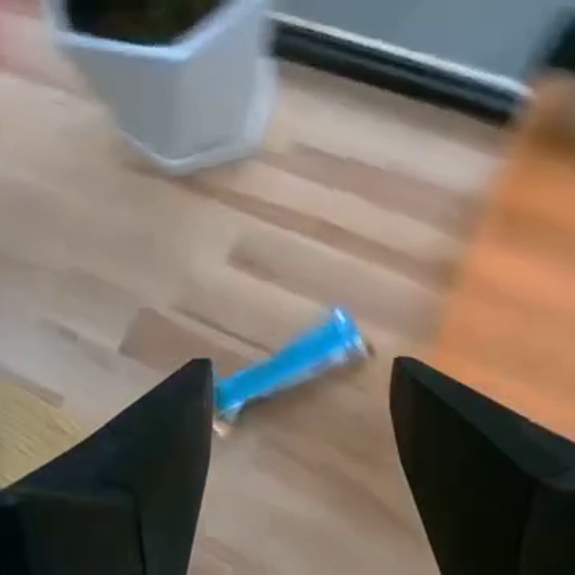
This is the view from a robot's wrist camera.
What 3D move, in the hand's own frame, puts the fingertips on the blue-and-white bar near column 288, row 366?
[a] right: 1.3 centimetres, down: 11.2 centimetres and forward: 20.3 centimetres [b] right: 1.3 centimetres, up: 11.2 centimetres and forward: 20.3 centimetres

a

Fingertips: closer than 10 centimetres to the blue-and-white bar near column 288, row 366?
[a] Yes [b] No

b

